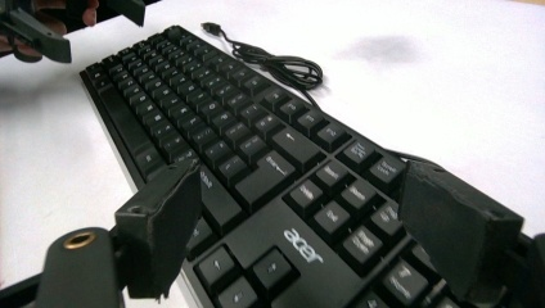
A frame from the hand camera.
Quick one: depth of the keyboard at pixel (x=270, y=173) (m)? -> approx. 0.162 m
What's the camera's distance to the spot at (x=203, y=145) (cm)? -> approx. 19.0 cm
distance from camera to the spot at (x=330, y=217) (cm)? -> approx. 13.8 cm
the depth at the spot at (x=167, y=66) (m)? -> approx. 0.274 m
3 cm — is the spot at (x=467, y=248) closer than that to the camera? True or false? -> false
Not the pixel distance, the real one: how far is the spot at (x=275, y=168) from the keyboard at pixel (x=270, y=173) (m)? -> approx. 0.004 m
